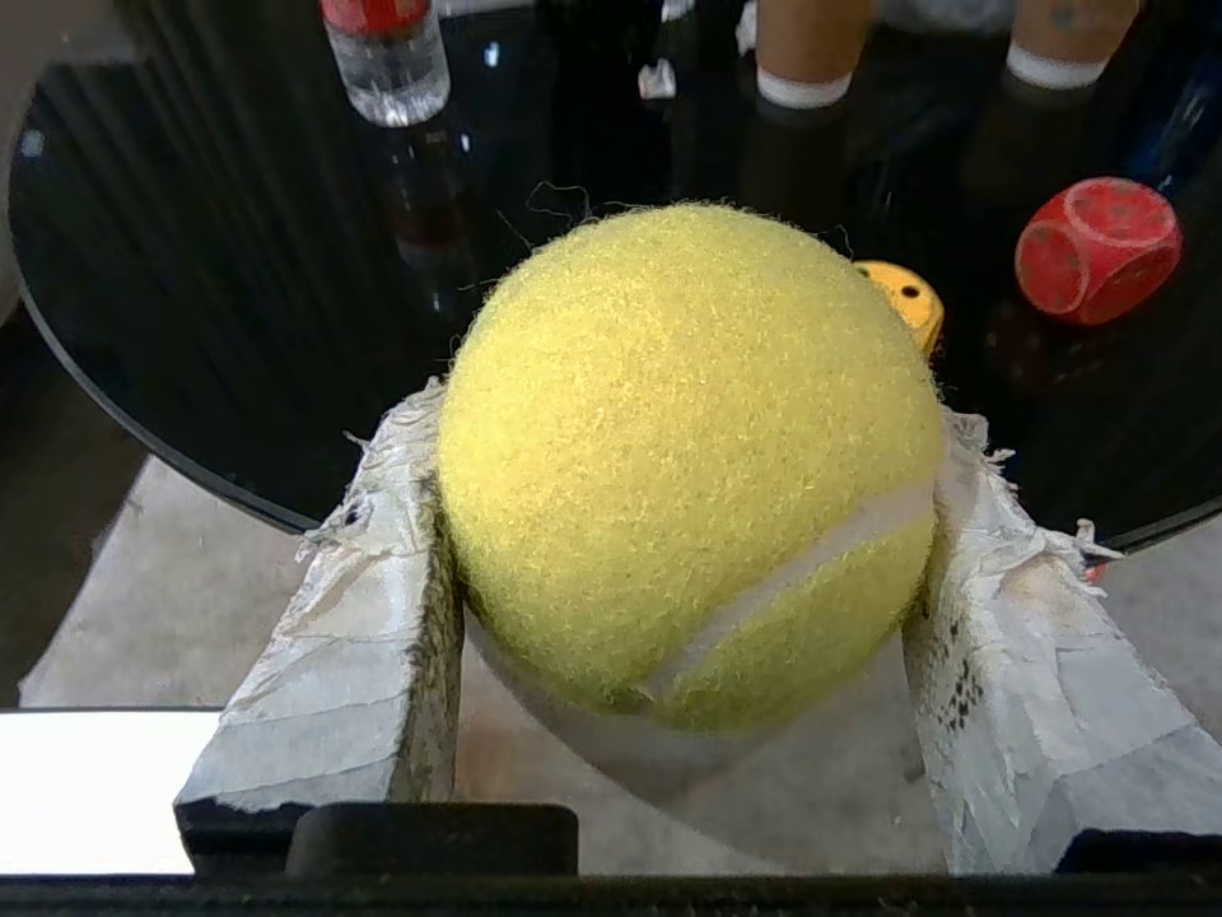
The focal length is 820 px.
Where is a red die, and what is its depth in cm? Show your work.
Position in the image: (1097, 248)
Endpoints: (1047, 201), (1146, 300)
Size in the image = sqrt((1146 - 1047)**2 + (300 - 201)**2) = 140 px
Physical size ~ 6.6 cm
Depth = focal length * physical size / size in the image = 820 * 6.6 / 140 = 38.7 cm
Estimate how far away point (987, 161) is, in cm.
46.5
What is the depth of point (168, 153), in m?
0.518
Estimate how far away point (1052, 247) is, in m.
0.372
